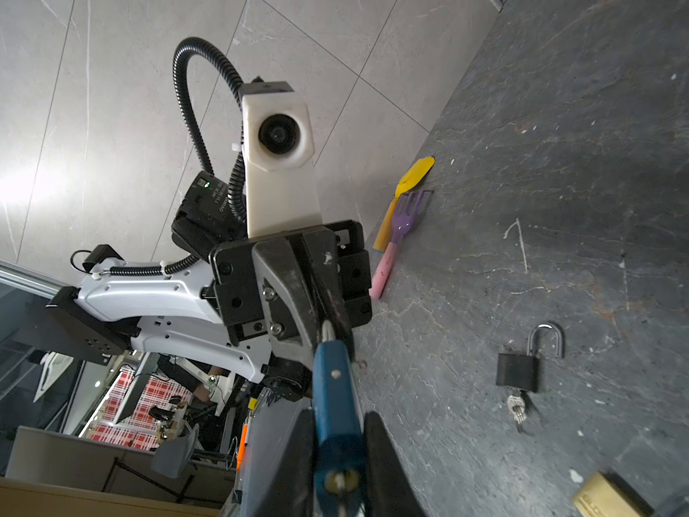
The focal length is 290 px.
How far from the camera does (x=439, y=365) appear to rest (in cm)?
35.3

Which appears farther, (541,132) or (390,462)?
(541,132)

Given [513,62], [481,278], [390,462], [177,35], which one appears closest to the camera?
[390,462]

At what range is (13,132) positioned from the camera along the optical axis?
56.0cm

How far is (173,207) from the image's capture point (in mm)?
666

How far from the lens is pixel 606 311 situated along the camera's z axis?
0.759 ft

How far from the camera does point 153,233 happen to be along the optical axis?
680 millimetres

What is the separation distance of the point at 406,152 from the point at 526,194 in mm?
423

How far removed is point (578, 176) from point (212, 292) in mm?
390

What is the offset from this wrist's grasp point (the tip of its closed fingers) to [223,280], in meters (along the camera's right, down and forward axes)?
(-0.068, -0.039, 0.074)

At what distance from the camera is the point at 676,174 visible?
0.227 m

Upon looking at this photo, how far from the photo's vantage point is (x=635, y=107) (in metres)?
0.273

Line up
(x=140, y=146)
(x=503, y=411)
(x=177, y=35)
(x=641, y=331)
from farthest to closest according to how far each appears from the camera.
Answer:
1. (x=140, y=146)
2. (x=177, y=35)
3. (x=503, y=411)
4. (x=641, y=331)

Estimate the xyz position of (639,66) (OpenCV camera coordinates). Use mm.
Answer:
(285, -174, 286)

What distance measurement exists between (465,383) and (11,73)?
904 millimetres

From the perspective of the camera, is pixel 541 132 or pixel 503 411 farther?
pixel 541 132

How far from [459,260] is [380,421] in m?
0.344

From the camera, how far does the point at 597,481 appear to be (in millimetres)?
192

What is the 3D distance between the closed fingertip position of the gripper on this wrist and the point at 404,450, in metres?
0.313

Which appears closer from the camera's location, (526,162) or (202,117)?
(526,162)

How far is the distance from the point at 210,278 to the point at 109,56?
0.545 meters

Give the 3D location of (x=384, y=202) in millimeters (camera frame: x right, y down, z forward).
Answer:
(103, -137, 758)

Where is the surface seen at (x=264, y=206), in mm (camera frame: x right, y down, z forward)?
(-47, -29, 169)

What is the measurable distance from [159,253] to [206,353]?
0.391 metres

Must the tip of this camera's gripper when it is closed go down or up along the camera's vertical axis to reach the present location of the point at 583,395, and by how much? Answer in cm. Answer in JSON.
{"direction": "down", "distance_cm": 4.7}

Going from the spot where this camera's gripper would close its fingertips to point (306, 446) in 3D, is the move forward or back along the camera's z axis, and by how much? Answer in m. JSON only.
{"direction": "back", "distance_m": 0.020}

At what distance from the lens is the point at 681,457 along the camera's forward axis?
0.173 metres
